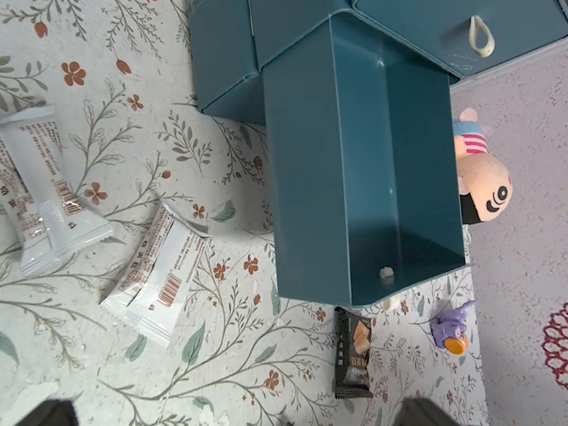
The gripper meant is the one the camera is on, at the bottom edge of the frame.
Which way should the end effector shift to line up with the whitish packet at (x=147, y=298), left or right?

left

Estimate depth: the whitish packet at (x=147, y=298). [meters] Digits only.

0.238

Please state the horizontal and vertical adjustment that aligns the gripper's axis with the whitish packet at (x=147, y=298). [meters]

0.065 left and 0.066 down

